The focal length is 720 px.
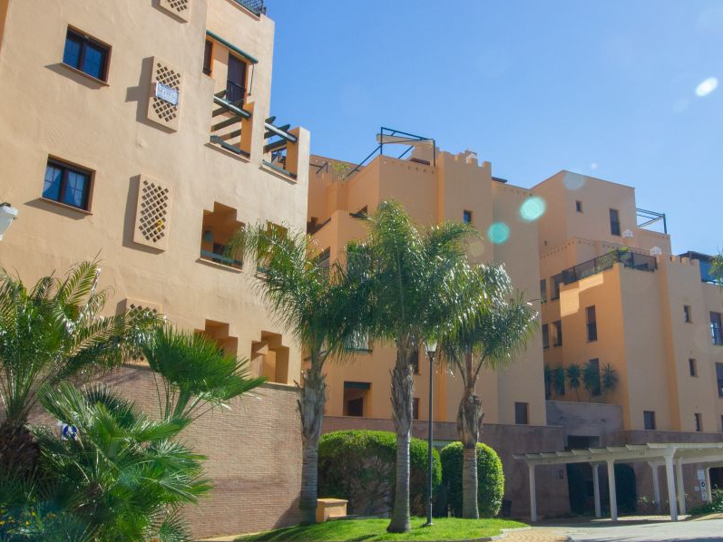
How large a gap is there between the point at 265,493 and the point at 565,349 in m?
24.1

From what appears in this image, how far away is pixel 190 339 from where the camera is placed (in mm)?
10462

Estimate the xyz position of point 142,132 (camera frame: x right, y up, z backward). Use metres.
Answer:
(-5.80, 3.69, -19.93)

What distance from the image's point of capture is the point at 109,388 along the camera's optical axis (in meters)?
17.2

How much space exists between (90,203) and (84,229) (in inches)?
28.9

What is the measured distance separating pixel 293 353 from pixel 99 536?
1444 centimetres

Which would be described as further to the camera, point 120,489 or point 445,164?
point 445,164

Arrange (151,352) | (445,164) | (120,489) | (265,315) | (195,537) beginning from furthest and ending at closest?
1. (445,164)
2. (265,315)
3. (195,537)
4. (151,352)
5. (120,489)

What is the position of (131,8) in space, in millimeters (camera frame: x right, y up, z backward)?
(-6234, 7190, -20526)

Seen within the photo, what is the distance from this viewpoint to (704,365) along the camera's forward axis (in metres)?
37.8

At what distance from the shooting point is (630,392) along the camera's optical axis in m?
35.4

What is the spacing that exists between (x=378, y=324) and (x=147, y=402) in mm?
5992

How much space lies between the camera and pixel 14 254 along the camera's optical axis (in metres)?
16.6

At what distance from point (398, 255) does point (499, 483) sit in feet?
34.4

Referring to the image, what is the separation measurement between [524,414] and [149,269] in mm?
19763

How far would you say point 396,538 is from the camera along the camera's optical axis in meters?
16.8

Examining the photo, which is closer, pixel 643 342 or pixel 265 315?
pixel 265 315

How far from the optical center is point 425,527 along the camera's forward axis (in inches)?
713

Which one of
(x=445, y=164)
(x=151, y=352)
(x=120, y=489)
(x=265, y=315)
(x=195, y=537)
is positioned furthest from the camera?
(x=445, y=164)

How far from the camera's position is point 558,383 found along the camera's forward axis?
37621 millimetres

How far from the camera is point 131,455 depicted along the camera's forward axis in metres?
8.33

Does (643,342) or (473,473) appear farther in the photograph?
(643,342)

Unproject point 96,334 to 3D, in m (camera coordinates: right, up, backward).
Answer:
(-4.47, -1.10, -12.62)
